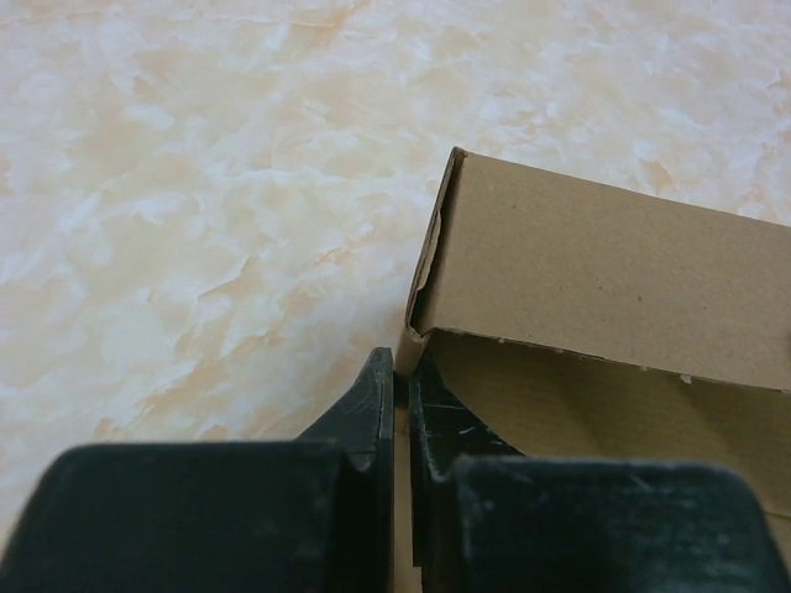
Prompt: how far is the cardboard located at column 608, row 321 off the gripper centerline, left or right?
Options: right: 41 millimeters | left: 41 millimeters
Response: right: 41 millimeters

